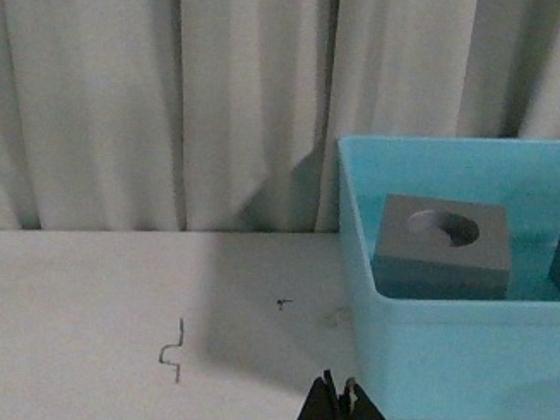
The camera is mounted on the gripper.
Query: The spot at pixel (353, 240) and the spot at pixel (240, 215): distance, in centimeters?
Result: 17.9
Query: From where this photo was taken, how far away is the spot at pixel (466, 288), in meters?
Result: 0.456
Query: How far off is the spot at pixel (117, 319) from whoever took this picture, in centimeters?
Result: 52.6
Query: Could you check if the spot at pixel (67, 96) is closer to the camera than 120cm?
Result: Yes
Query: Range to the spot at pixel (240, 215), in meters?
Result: 0.634
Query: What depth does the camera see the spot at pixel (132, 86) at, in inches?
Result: 22.1
